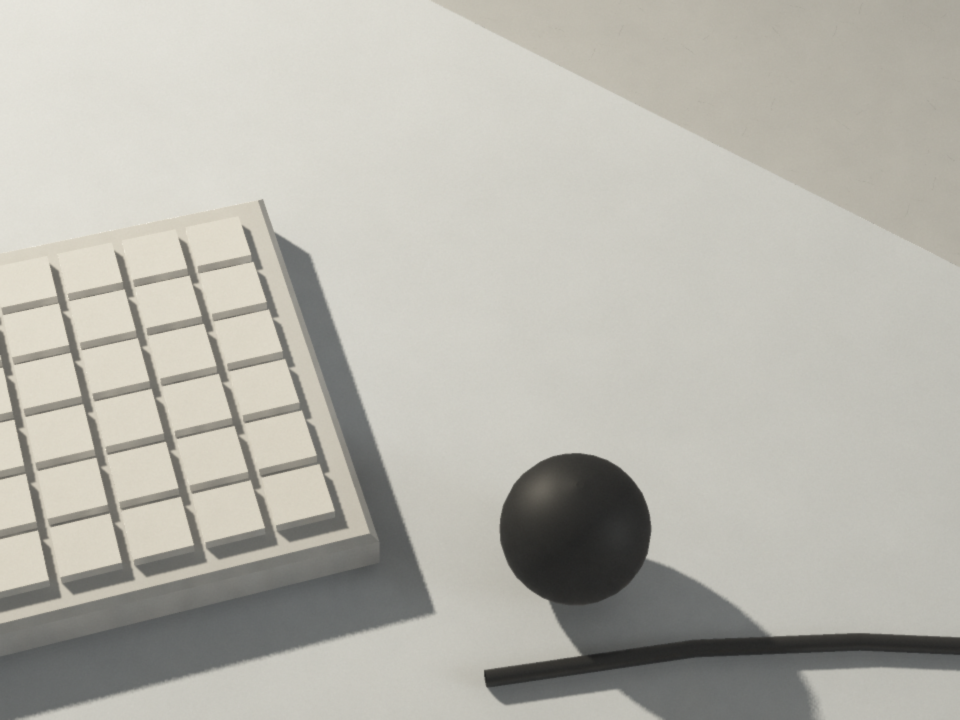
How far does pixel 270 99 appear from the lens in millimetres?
660

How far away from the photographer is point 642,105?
6.099 feet

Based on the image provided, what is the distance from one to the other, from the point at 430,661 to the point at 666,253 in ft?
0.527

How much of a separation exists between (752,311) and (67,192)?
0.704 feet

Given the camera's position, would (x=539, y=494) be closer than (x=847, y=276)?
Yes

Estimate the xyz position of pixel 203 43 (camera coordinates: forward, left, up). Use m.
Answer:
(0.676, 0.092, 0.105)

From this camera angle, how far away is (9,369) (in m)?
0.569

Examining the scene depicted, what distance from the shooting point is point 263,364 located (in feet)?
1.866

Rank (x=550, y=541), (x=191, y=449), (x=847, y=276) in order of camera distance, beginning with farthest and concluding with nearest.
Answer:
(x=847, y=276), (x=191, y=449), (x=550, y=541)

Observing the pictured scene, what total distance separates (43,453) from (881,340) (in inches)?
9.65

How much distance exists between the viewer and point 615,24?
192.8 cm

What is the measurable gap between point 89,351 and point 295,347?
0.058 metres

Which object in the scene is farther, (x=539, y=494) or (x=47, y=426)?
(x=47, y=426)

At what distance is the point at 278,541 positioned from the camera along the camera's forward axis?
53.5 centimetres

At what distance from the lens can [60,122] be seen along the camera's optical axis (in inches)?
25.62

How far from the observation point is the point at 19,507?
536 mm

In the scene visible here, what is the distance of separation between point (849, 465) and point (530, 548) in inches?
4.27

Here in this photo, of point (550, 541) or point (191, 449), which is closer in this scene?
point (550, 541)

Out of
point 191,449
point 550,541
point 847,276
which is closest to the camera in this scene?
point 550,541

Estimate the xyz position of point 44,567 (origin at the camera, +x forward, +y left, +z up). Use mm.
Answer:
(525, 112, -54)

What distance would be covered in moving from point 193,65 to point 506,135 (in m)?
0.107

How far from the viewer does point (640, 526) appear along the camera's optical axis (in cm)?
52.1

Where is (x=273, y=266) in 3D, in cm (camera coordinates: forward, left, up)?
(59.6, 6.1, 2.7)
